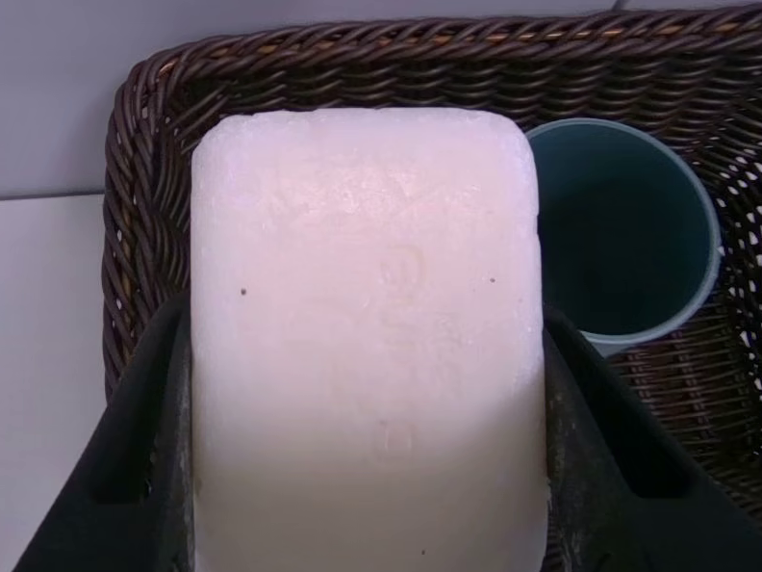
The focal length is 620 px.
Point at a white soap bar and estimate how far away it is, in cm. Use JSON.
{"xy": [370, 477], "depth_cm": 10.6}
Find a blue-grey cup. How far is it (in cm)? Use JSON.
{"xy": [626, 212], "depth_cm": 21.1}
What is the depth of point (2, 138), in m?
0.28
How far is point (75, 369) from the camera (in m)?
0.30
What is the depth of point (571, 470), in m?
0.10
